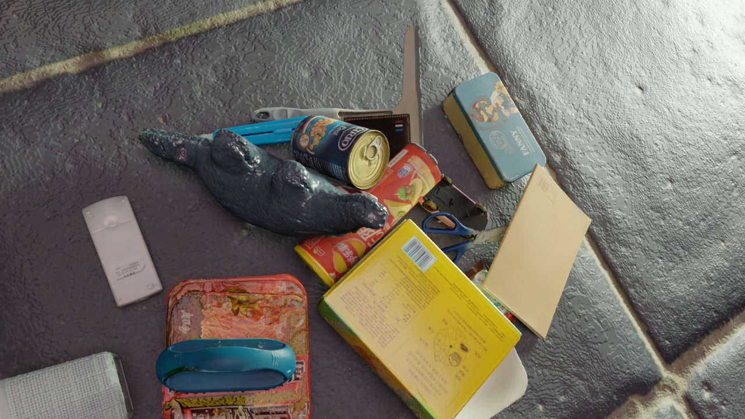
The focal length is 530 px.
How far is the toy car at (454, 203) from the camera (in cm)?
78.3
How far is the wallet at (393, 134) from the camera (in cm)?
76.0
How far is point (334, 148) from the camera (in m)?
0.658
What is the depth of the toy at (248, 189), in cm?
66.1
